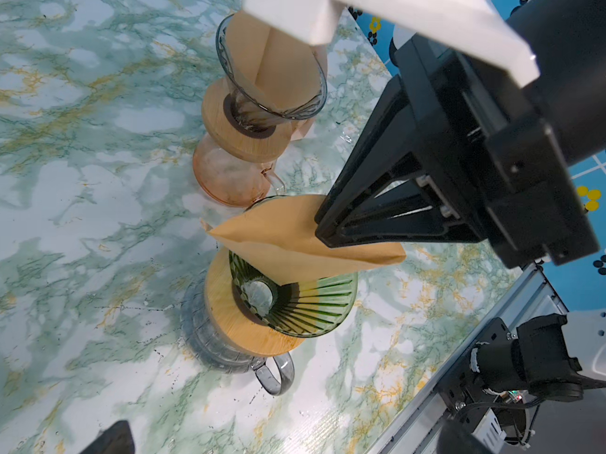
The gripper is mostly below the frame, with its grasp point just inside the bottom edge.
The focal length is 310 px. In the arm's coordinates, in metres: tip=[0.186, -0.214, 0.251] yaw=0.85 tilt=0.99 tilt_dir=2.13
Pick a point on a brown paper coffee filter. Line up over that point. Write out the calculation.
Brown paper coffee filter: at (269, 235)
Spot straight below the gripper: (173, 428)
Gap right in the image ≈ 0.017 m
Gap up in the image ≈ 0.099 m
Image right, in the arm's axes = (cos(yaw), sin(yaw)) = (cos(0.85), sin(0.85)) = (0.660, 0.751)
Image up, in the arm's axes = (-sin(yaw), cos(yaw)) = (-0.751, 0.660)
Move = gap right × image right + gap up × image up = 0.017 × (0.660, 0.751) + 0.099 × (-0.751, 0.660) = (-0.063, 0.078) m
Goal = tip + move = (0.186, -0.214) + (-0.063, 0.078) = (0.123, -0.136) m
Distance to move = √((-0.063)² + 0.078²) = 0.100 m
Lined up before moving (within 0.02 m)? 0.100 ≥ 0.02, so no
